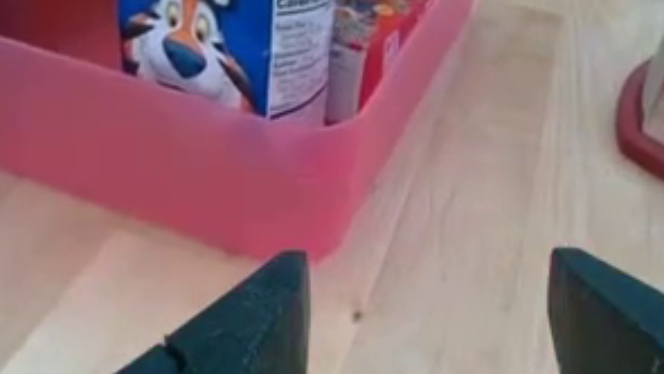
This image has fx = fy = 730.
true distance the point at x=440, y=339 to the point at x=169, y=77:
0.138 m.
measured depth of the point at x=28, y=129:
0.263 m.
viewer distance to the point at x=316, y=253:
0.257 m.
